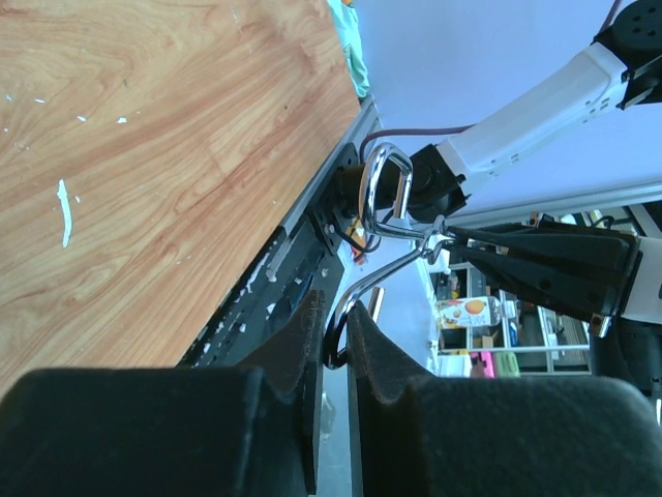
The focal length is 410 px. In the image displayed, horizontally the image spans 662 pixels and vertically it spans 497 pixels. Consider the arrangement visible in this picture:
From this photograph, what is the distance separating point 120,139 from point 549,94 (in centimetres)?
41.6

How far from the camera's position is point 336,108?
1.901ft

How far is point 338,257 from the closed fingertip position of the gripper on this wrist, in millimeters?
352

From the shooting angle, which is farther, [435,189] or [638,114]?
[638,114]

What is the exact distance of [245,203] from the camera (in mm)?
344

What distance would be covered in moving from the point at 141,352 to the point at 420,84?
67.1 centimetres

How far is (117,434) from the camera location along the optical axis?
0.102 ft

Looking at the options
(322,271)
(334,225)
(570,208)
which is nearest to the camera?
(322,271)

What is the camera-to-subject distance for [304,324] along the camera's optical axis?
0.11 meters

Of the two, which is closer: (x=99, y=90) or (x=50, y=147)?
(x=50, y=147)

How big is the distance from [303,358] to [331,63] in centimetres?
58.3

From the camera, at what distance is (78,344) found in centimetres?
19.9

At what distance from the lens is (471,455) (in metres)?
0.03

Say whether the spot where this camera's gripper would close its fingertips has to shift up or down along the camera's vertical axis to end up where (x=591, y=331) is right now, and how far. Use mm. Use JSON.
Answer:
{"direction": "down", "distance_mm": 41}

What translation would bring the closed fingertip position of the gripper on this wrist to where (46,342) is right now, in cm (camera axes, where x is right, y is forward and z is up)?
(-13.5, 3.6, -2.3)

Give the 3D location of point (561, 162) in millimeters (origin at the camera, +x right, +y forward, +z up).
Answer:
(412, 738, 166)

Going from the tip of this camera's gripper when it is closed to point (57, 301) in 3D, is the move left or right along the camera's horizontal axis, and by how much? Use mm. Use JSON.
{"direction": "left", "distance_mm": 134}

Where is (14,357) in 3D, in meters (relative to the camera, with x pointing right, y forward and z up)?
(-0.140, 0.173, -0.046)

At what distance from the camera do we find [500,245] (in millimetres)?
318

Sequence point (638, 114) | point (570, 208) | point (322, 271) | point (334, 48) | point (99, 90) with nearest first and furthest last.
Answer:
point (99, 90), point (322, 271), point (334, 48), point (638, 114), point (570, 208)

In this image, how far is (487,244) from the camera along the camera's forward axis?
0.33 metres

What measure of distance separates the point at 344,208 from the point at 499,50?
0.41 metres

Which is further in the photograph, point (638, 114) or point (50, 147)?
point (638, 114)

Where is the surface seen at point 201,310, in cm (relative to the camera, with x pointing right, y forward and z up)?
(-9.4, 27.9, -4.0)

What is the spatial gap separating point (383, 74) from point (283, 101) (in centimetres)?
37.2

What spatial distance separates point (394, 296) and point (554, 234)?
16.14 inches

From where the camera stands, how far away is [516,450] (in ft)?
0.10
